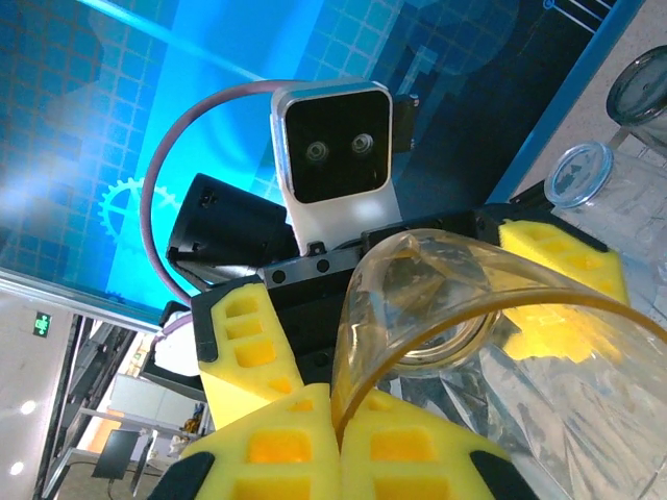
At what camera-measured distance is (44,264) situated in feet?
2.509

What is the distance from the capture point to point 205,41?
2.005ft

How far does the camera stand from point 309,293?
0.179m

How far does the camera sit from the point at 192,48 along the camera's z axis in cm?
61.4

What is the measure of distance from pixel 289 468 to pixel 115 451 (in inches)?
207.49

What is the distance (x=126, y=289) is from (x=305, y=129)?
775 mm

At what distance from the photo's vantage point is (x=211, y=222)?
22.5 centimetres

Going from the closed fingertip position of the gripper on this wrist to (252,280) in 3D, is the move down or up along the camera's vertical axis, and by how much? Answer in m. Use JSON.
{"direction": "up", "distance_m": 0.025}

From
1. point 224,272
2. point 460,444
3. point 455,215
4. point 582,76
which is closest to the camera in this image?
point 460,444

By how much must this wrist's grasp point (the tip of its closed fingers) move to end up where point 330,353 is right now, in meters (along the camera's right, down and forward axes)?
(-0.003, 0.008, 0.082)

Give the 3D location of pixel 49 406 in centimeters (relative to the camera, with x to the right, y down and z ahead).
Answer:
(-369.2, 197.4, 521.7)

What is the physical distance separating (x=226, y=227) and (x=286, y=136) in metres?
0.093

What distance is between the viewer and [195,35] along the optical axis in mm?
606

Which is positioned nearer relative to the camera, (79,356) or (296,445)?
(296,445)

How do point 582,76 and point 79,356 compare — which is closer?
point 582,76

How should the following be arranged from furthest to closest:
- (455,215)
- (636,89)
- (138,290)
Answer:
(138,290) → (636,89) → (455,215)

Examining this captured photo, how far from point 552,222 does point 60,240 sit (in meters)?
0.830

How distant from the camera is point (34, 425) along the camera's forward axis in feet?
15.826

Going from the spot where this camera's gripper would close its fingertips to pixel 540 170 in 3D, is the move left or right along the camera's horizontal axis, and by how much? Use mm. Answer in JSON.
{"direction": "right", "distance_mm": 323}

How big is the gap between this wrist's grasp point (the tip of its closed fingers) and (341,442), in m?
0.028

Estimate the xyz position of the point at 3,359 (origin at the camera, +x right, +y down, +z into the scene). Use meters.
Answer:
(-3.468, 1.107, 4.226)

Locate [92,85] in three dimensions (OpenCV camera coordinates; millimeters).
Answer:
(-377, -261, 627)

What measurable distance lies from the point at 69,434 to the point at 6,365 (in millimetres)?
1201

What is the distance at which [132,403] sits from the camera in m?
5.043

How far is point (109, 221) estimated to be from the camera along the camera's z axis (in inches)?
28.88

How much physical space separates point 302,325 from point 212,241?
84 mm

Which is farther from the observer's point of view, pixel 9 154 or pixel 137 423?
pixel 137 423
